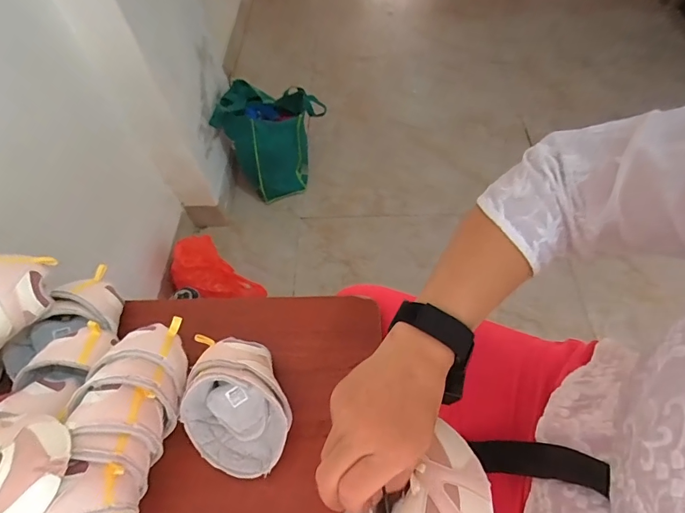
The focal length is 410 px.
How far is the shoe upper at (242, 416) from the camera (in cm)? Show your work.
Edges: (234, 337), (234, 477)
Actual size ≈ 15.8 cm
Apparent size = 477 − 337 = 140 px
Depth = focal length × actual size ÷ apparent size = 410 × 15.8 ÷ 140 = 46.3 cm
